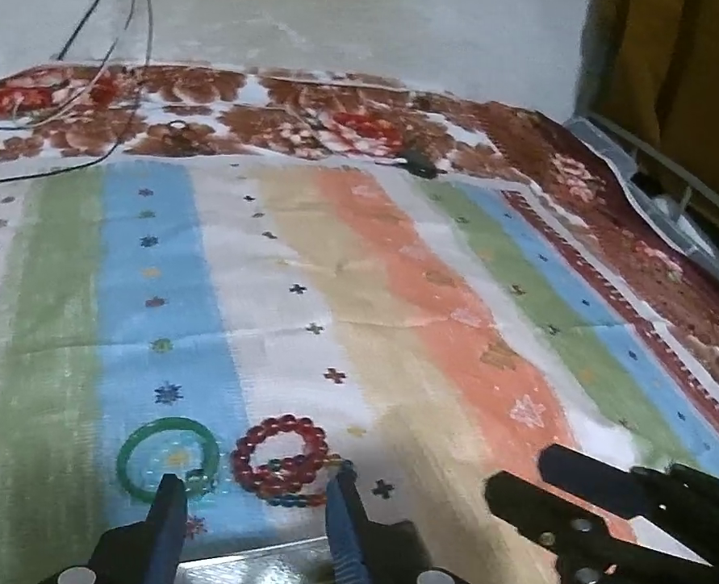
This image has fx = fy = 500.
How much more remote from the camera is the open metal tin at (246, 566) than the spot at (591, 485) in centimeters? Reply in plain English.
by 4.2 cm
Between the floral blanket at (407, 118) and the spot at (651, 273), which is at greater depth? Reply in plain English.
The floral blanket at (407, 118), it's more distant.
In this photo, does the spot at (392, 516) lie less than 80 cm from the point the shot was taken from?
yes
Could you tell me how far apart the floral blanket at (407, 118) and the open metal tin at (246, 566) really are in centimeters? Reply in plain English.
Estimated: 97.2 cm.
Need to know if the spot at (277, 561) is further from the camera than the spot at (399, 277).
no
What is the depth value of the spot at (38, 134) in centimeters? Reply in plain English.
The spot at (38, 134) sits about 68.7 cm away.
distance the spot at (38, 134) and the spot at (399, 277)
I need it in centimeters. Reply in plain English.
Roughly 64.0 cm in a straight line.
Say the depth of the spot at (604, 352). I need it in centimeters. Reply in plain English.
It's roughly 60.7 cm from the lens.
